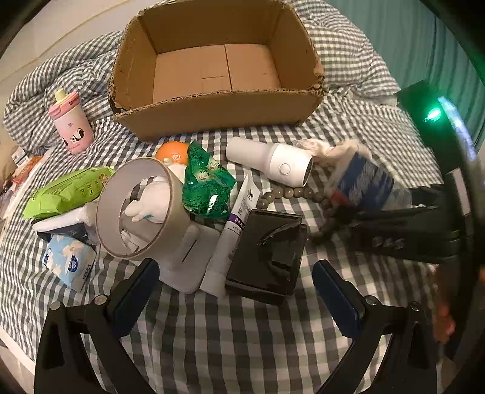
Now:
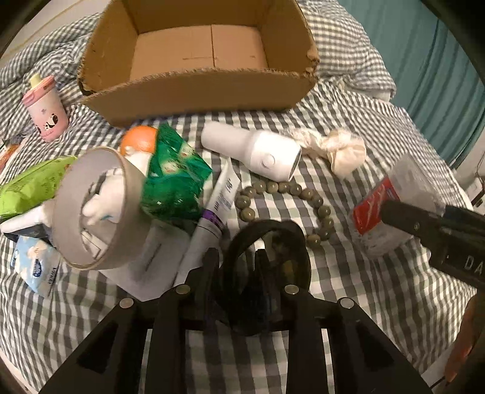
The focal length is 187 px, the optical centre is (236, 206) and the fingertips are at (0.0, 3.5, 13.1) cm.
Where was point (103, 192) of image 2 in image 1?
[144, 195]
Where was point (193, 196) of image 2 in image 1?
[223, 199]
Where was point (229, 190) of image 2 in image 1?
[250, 199]
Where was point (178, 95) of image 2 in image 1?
[203, 114]
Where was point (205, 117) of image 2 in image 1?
[227, 133]
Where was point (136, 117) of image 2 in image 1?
[164, 133]
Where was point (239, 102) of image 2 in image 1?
[256, 118]
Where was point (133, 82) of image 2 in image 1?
[163, 102]
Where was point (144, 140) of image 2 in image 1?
[176, 153]
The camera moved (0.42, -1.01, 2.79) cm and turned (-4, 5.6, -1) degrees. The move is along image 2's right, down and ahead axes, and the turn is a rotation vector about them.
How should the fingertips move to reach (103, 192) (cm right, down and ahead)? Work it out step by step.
Same point in image 1: (144, 195)
Lens distortion: too large to triangulate
Estimated depth ≈ 10.9 cm
Right of the camera ≈ -9.5 cm
Down from the camera ≈ -1.0 cm
From the fingertips = (right, down, depth) - fingertips = (-9.5, -1.0, 10.9) - (0.0, 3.5, 13.1) = (-9.5, -4.5, -2.2) cm
Between the fingers? no
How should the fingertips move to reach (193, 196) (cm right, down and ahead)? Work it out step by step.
Same point in image 1: (223, 199)
Lens distortion: small
Corrected for the turn = (223, 199) rotated by (4, -5.6, 1) degrees = (205, 185)
Disparity in x = 205 - 193 = 12 px
Pixels from centre = 205 - 236 = -31 px
Depth = (focal length × move right - pixels from centre × move ahead) / disparity = (187 × 0.42 - (-31) × 2.79) / 12 = (78.54 - (-86.49)) / 12 = 165.03 / 12 = 13.8 cm
Right of the camera = (x - centre x) × depth / focal length = (193 - 236) × 13.8 / 187 = -3.2 cm
Down from the camera = (y - centre y) × depth / focal length = (196 - 206) × 13.8 / 187 = -0.7 cm
From the fingertips = (right, down, depth) - fingertips = (-3.2, -0.7, 13.8) - (0.0, 3.5, 13.1) = (-3.2, -4.2, 0.7) cm
Between the fingers? no
